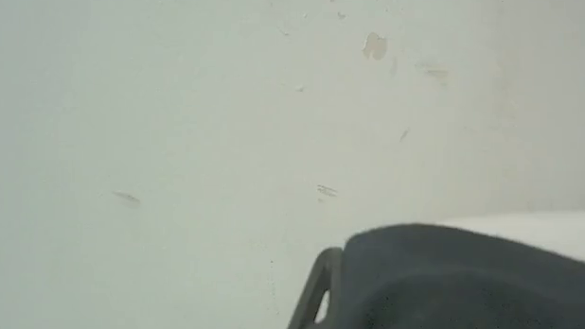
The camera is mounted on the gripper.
I'd like the distance from the camera to the surface at [325, 172]. -> approx. 30.6 centimeters
What is the depth value of the surface at [514, 136]? -> approx. 31.0 centimeters
What is the depth value of the surface at [540, 89]? -> approx. 30.5 centimeters
How far does the surface at [355, 119] lie from the point of view of this shot? -> approx. 31.0 centimeters
What depth would a depth sensor at the camera report for the surface at [495, 201]? -> approx. 31.9 centimeters
What's the spatial distance between the surface at [514, 136] and the surface at [114, 328]? -> approx. 29.4 centimeters
Guess how far the surface at [452, 72] is from the lens. -> approx. 30.7 centimeters
